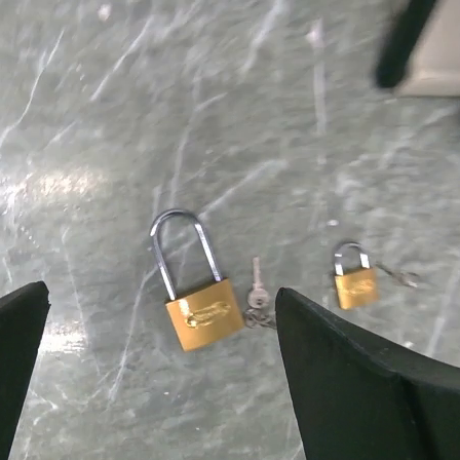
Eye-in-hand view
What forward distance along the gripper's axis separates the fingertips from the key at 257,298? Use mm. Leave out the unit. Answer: 108
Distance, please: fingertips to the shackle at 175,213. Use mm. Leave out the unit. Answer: 190
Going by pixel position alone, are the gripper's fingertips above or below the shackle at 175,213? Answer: below
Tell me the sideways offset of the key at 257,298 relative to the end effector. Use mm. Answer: right by 74
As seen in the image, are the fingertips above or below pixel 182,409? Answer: above
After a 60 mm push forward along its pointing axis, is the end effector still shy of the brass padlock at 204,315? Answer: yes
